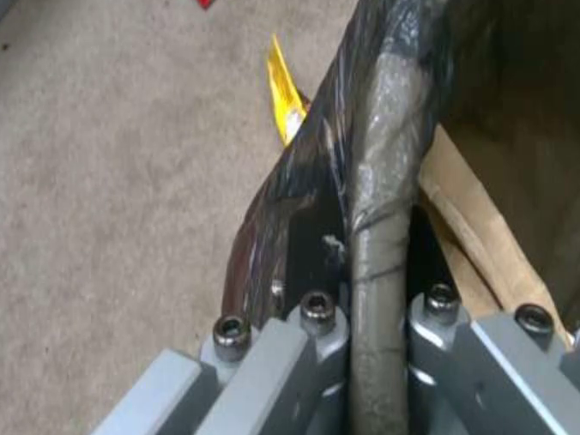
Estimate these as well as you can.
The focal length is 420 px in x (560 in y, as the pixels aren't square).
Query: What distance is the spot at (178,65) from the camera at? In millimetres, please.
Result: Roughly 613 mm
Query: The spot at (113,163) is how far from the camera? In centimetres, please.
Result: Roughly 52.5 cm
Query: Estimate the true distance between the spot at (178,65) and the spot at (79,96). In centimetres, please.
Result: Roughly 13.8 cm
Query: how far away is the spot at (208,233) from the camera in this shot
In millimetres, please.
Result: Roughly 481 mm
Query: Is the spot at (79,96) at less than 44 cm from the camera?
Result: No
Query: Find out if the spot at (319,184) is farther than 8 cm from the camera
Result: Yes
